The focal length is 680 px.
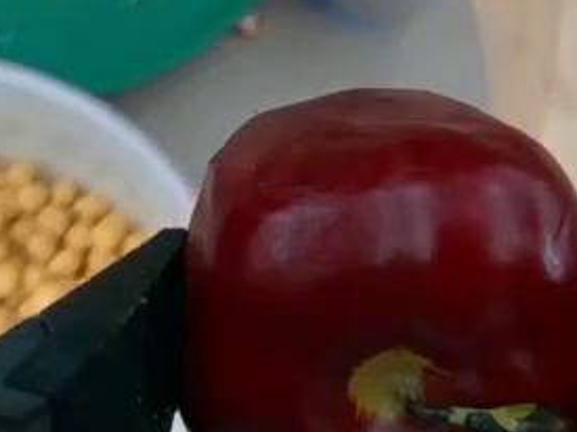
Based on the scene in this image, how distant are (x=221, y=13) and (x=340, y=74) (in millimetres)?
72

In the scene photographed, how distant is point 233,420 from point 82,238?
0.17 metres

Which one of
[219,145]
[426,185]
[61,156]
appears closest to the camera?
[426,185]

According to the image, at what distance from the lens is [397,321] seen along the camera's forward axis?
0.277 feet

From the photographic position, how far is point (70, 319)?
0.241 feet

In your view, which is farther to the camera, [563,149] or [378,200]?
[563,149]

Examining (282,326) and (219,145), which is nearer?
(282,326)

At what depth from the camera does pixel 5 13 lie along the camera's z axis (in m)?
0.28

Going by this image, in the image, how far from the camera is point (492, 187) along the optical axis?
0.278 feet

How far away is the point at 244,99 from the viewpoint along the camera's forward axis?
1.010 feet

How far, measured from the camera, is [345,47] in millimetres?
319

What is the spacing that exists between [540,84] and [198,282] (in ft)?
0.98

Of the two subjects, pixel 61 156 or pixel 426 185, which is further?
pixel 61 156

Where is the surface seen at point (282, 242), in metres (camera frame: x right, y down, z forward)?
(-0.001, 0.003, 0.084)

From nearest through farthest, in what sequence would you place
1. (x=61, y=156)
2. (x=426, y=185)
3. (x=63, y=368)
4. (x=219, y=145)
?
1. (x=63, y=368)
2. (x=426, y=185)
3. (x=61, y=156)
4. (x=219, y=145)

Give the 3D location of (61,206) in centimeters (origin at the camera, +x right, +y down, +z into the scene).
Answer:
(-8.5, -0.4, 25.4)

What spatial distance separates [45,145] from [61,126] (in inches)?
0.86

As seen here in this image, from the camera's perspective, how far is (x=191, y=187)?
0.30m

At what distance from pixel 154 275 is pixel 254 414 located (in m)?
0.02

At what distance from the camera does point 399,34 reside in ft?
1.07

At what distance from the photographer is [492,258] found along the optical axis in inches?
3.25

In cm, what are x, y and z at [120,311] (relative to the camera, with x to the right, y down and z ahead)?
(-1.9, 1.0, 7.6)

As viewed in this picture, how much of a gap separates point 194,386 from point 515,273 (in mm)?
45
